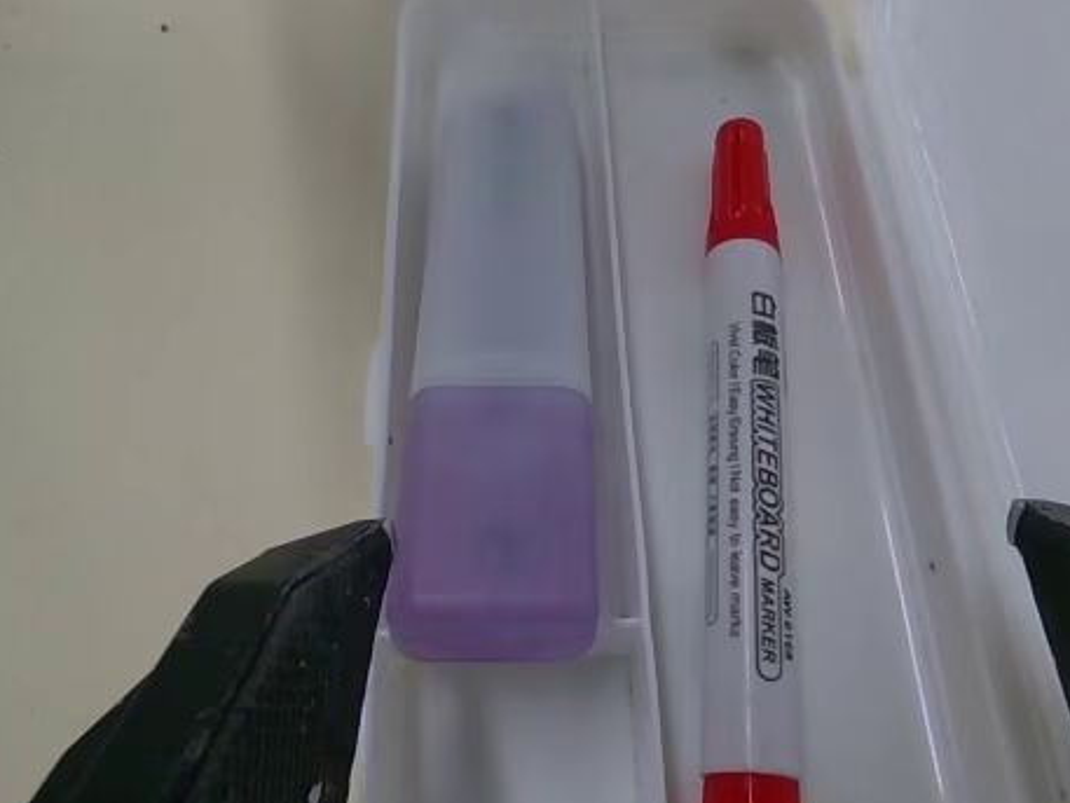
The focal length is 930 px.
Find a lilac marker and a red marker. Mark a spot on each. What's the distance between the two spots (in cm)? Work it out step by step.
Lilac marker: pixel (497, 544), depth ≈ 12.6 cm
Red marker: pixel (752, 738), depth ≈ 12.8 cm
Offset across the image ≈ 4.4 cm
Depth offset = 12.8 − 12.6 = 0.2 cm
Straight-line distance = √(offset across the image² + depth offset²) = √(4.4² + 0.2²) = 4.4 cm
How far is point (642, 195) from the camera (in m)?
0.175
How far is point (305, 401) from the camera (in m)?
0.153
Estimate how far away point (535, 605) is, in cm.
12.3
